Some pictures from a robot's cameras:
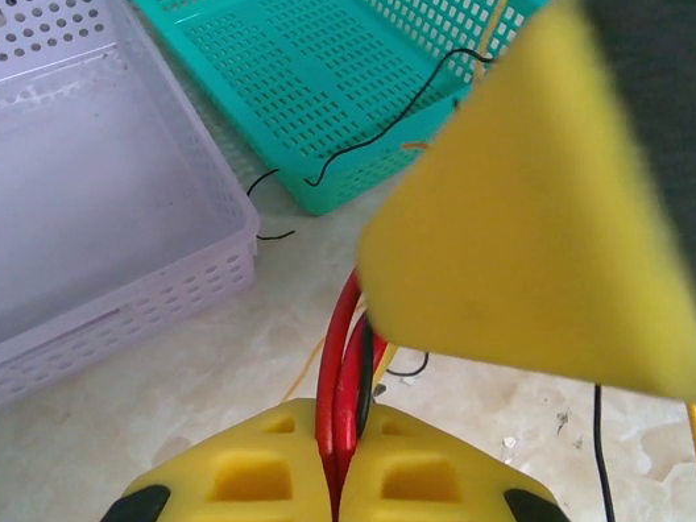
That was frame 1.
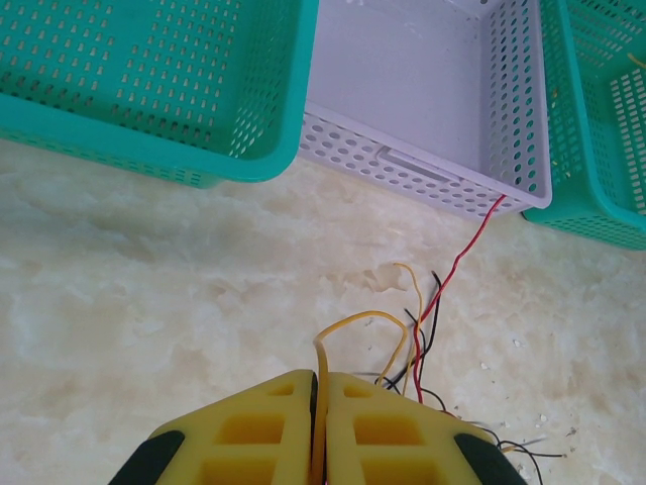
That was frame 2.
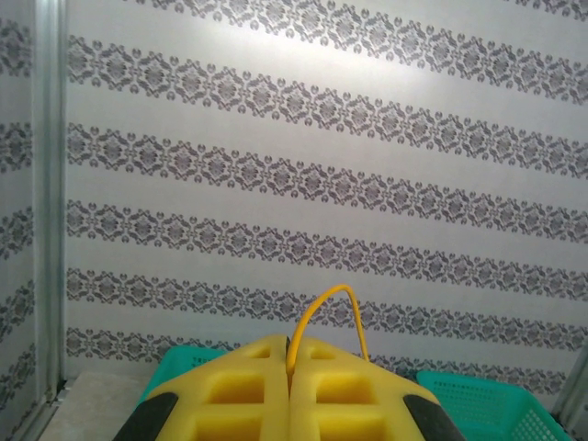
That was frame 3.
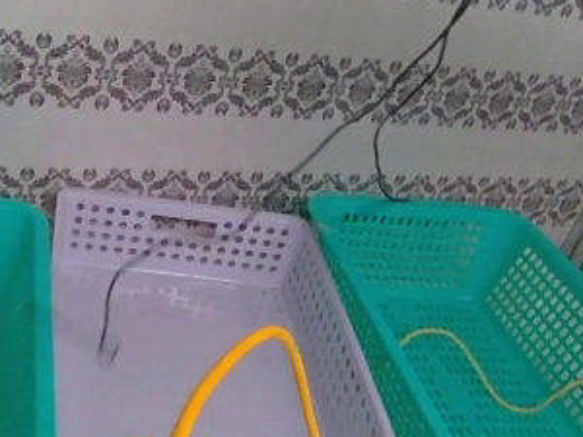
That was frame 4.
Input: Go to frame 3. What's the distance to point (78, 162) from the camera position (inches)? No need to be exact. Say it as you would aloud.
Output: Twenty-five inches
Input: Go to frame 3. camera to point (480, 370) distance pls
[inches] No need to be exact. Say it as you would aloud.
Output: Thirty-four inches
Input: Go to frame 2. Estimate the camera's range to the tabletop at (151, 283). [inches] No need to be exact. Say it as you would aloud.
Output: Eleven inches
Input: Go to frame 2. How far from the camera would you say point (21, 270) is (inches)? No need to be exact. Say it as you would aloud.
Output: Ten inches
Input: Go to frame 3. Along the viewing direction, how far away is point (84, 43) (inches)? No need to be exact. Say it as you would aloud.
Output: Twenty-two inches
